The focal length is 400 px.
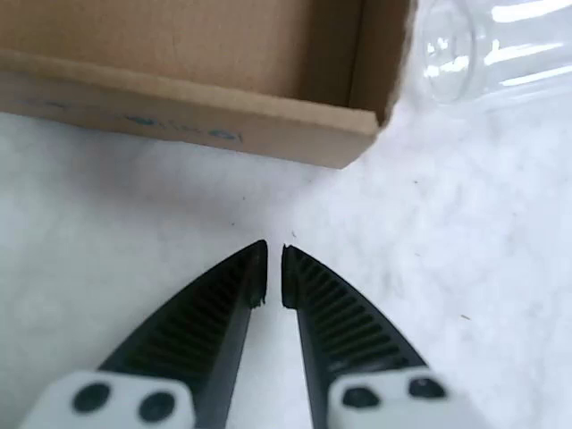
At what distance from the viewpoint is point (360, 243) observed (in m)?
0.164

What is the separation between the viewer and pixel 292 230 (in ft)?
0.536

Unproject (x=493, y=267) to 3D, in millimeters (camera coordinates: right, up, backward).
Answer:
(82, -22, -166)

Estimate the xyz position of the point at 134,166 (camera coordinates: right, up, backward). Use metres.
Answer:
(-0.064, 0.019, -0.162)

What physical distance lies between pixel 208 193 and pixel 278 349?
69 mm

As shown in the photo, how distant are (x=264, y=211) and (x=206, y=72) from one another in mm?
59

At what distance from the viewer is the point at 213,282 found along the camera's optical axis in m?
0.119

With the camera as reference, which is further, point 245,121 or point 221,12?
point 221,12

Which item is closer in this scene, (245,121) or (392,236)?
(245,121)

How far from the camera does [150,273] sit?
0.160 metres

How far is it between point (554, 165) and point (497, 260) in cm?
4.7

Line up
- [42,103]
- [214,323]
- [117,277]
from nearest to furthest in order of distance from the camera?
[214,323], [42,103], [117,277]

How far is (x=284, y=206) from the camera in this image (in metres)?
0.164

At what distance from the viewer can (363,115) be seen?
0.099 meters

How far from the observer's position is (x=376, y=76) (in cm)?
12.1

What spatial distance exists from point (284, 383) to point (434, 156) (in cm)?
11.1

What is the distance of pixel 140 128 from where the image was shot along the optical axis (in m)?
0.145

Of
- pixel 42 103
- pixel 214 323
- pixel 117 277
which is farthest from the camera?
pixel 117 277

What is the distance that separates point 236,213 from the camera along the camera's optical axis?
16.3cm

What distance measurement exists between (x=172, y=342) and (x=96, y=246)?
85mm

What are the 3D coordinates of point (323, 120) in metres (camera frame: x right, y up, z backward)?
(0.007, 0.023, -0.099)
